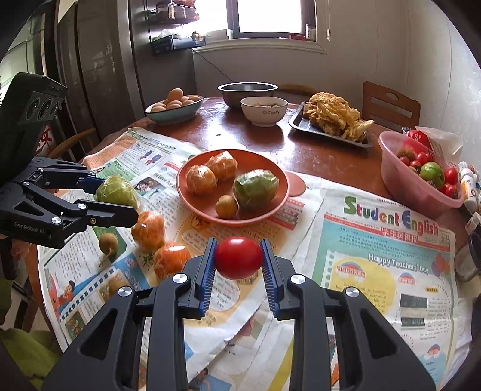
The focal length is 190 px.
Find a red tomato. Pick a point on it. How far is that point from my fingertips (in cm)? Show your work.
Where the fingertips would meet: at (239, 249), depth ≈ 12.9 cm
Red tomato: at (238, 257), depth ≈ 10.2 cm
Forward = object depth - fingertip depth = 10.2 - 12.9 = -2.7 cm
Right of the fingertips ≈ -0.1 cm
Down from the fingertips ≈ -0.3 cm
Distance = sqrt(forward^2 + right^2 + down^2) = sqrt((-2.7)^2 + (-0.1)^2 + (-0.3)^2) = 2.7 cm
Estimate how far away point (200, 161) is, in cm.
27.6
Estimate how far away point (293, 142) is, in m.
0.36
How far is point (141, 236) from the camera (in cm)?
16.9
